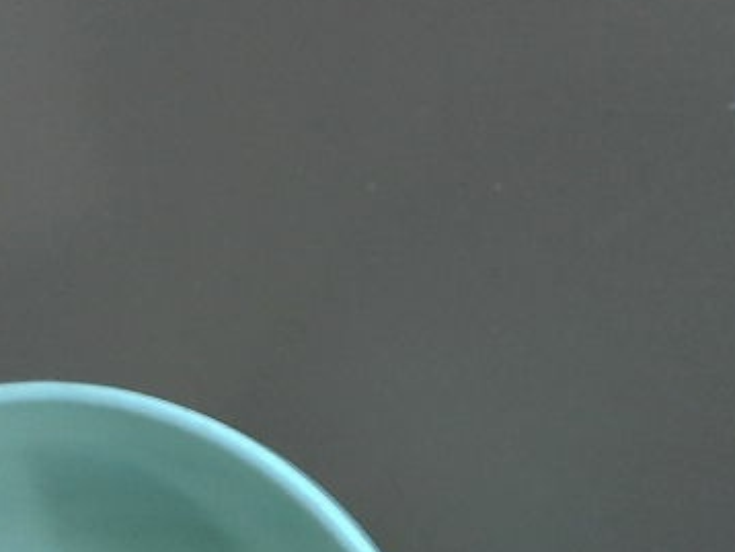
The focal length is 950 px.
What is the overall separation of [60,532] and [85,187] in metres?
0.093

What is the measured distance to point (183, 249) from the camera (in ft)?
0.745

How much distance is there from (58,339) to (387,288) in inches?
3.44

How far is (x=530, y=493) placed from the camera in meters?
0.199

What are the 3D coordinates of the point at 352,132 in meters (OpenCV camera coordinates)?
(-0.003, -0.032, 0.214)

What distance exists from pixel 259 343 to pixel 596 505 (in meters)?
0.083

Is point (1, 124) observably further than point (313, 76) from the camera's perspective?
Yes

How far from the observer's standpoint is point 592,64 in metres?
0.196

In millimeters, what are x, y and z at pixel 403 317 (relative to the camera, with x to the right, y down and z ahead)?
(8, 9, 209)

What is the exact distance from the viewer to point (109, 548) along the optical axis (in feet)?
0.586

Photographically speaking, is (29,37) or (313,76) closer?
(313,76)

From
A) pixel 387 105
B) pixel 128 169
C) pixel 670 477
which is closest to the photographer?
pixel 670 477

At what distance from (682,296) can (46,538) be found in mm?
131

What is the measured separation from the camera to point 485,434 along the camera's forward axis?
203 millimetres

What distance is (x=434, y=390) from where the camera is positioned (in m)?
0.206

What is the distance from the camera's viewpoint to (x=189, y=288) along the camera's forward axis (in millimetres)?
227

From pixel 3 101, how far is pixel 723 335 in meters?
0.183

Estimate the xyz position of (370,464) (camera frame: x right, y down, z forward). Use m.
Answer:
(0.001, 0.042, 0.211)

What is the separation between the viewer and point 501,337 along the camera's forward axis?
0.202 m

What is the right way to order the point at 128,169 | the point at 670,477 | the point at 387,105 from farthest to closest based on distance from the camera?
the point at 128,169
the point at 387,105
the point at 670,477

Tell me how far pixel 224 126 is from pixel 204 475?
0.279 feet

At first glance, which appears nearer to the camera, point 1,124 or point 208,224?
point 208,224

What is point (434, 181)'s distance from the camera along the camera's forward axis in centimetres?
20.7
